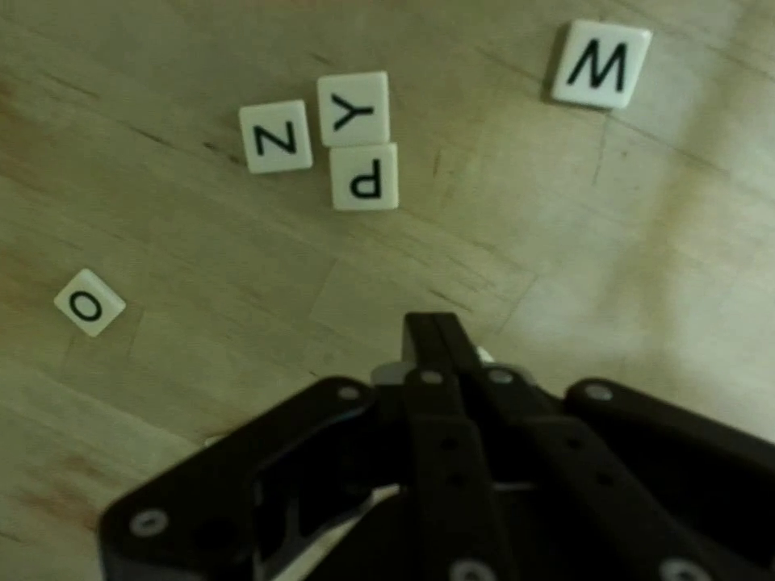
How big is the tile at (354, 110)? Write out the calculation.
Physical size ≈ 1.9 cm
Opposite edges: (351, 74), (357, 146)
Apparent size = √((357 - 351)² + (146 - 74)²) = 72 px
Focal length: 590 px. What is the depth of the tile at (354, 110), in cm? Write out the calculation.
Depth = focal length · physical size / apparent size = 590 · 1.9 / 72 = 15.6 cm
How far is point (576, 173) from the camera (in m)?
0.162
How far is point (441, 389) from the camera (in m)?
0.123
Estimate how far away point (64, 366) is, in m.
0.218
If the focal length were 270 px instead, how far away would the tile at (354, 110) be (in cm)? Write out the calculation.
Depth = focal length · physical size / apparent size = 270 · 1.9 / 72 = 7.1 cm
